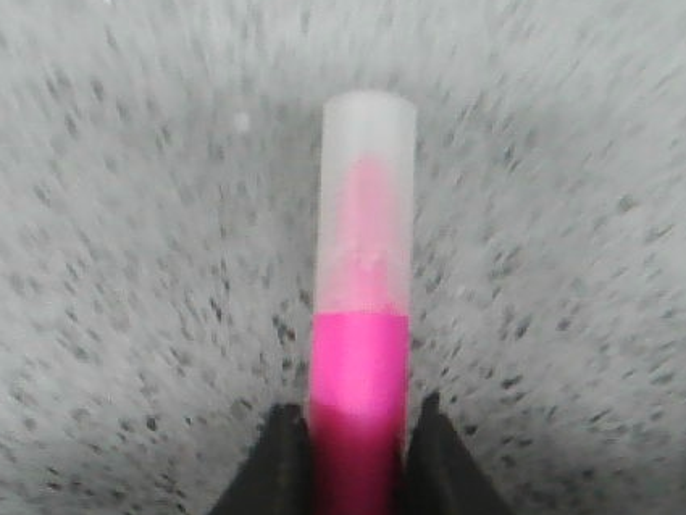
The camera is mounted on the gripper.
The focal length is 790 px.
[request] the depth at point [586, 87]?
[a] 29.5 cm
[b] 18.0 cm
[reply] [b]
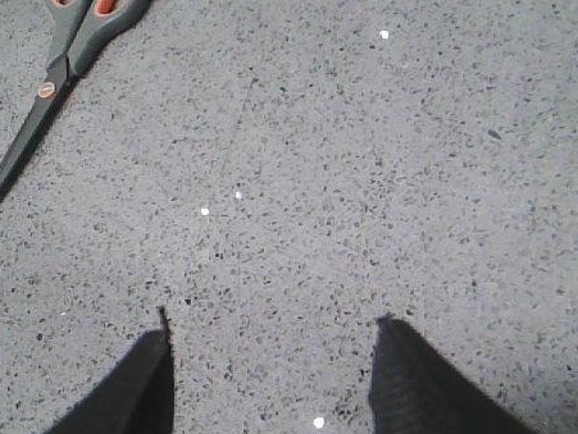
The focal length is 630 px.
[request] the depth at point [470, 416]?
[a] 64.2 cm
[b] 16.2 cm
[c] 32.2 cm
[d] 8.1 cm
[reply] [d]
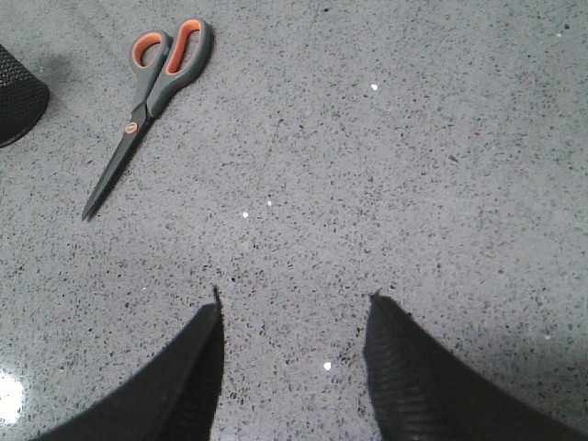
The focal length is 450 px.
[request] the depth at point [388, 335]?
[a] 35.8 cm
[b] 22.9 cm
[c] 14.7 cm
[d] 9.4 cm
[reply] [d]
